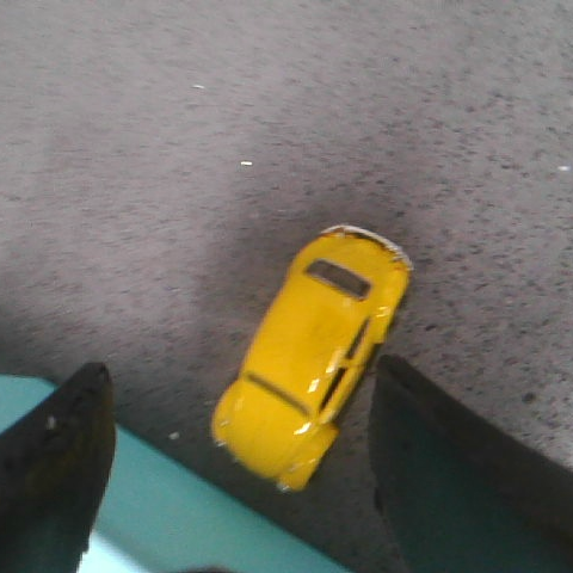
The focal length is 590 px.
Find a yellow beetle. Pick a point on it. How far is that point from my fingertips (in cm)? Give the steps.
Where the fingertips would meet: pixel (234, 430), depth ≈ 11.6 cm
Yellow beetle: pixel (328, 316), depth ≈ 21.6 cm
Forward = object depth − fingertip depth = 21.6 − 11.6 = 10.0 cm
Right of the fingertips ≈ 3.4 cm
Down from the fingertips ≈ -1.3 cm
Total distance = √(forward² + right² + down²) = √(10.0² + 3.4² + (-1.3)²) = 10.6 cm
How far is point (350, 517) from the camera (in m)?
0.236
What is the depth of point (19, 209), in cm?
32.2
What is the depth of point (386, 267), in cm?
22.5
